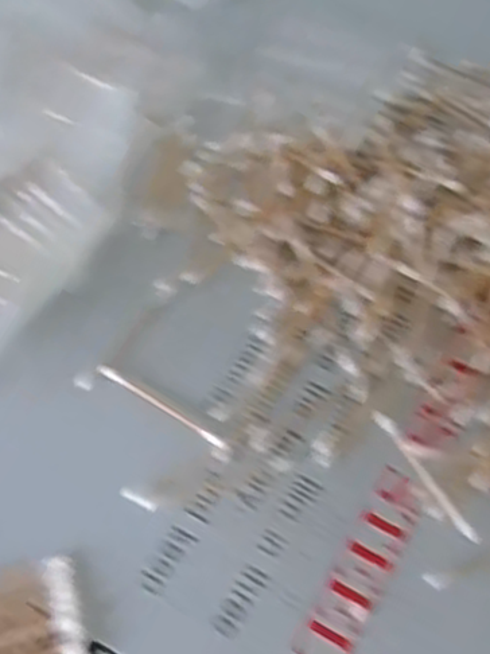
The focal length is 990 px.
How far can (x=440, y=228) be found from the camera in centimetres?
49.9

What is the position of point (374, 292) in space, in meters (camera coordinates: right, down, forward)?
(0.064, -0.017, 0.495)

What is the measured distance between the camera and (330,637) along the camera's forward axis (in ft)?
1.433

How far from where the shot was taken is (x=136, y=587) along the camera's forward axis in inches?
17.40

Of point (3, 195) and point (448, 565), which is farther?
point (3, 195)

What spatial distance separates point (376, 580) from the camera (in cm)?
44.9

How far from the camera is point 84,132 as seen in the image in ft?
1.772

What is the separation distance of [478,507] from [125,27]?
33.4cm

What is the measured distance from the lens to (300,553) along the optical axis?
452mm

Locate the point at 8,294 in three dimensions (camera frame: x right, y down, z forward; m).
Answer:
(-0.120, -0.017, 0.498)

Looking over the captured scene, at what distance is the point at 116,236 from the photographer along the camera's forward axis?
1.686 feet

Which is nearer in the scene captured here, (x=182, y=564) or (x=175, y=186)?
(x=182, y=564)

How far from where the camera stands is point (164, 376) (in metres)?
0.485

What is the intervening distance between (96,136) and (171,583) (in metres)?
0.243

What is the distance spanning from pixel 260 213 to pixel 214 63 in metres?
0.114

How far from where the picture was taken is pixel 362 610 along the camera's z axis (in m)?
0.442

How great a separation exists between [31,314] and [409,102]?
241mm

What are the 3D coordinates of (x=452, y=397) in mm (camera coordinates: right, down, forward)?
(99, 33, 483)

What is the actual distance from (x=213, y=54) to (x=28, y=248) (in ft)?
0.545

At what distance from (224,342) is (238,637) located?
0.138 m

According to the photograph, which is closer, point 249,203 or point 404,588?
point 404,588
